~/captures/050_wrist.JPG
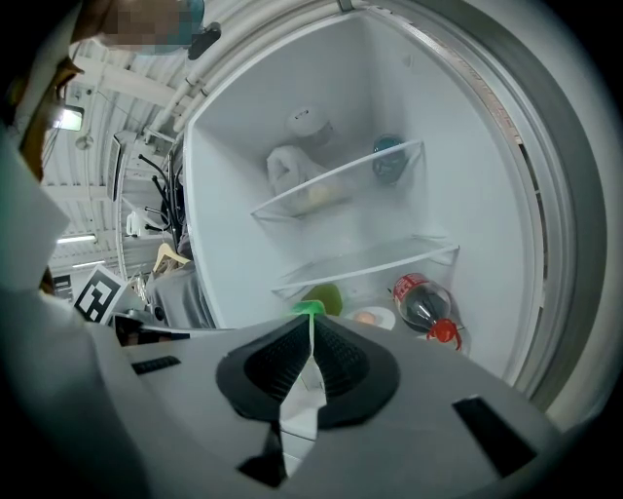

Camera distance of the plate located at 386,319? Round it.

34 cm

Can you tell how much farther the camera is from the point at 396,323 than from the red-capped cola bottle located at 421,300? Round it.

8 cm

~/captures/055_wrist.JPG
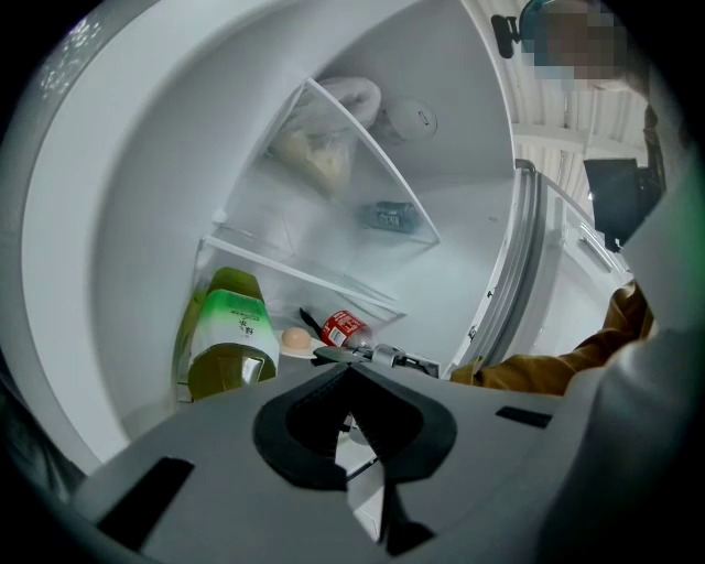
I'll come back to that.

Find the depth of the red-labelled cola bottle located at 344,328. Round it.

36 cm

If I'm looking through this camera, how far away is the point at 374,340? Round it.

43 cm

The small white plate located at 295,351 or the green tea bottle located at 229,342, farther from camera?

the small white plate

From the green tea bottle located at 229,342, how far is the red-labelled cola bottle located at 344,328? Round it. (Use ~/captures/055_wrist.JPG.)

26 cm

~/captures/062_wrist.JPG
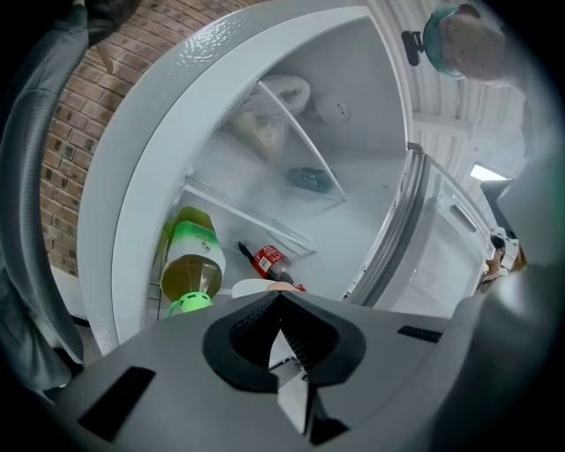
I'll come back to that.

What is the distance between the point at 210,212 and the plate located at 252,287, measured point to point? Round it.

34 cm

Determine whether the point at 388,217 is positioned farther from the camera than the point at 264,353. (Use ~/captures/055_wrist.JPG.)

yes

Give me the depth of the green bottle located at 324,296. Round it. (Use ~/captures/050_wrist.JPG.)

39 cm

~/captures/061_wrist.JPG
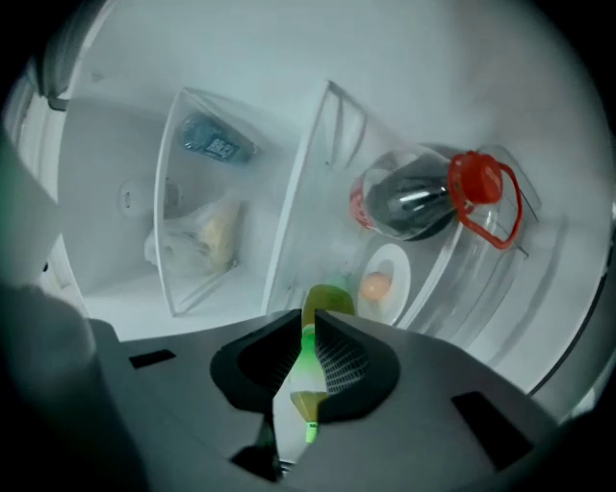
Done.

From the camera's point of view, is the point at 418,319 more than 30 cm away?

no

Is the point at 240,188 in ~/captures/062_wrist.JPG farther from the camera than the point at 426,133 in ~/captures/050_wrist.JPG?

yes

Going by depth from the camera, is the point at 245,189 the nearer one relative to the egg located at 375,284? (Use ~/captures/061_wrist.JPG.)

no

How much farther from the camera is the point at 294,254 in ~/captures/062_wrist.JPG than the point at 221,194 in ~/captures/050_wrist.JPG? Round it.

20 cm

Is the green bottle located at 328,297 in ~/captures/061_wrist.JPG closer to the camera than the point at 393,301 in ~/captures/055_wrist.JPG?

yes

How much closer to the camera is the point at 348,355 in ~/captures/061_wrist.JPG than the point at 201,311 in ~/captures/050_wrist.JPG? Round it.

33 cm

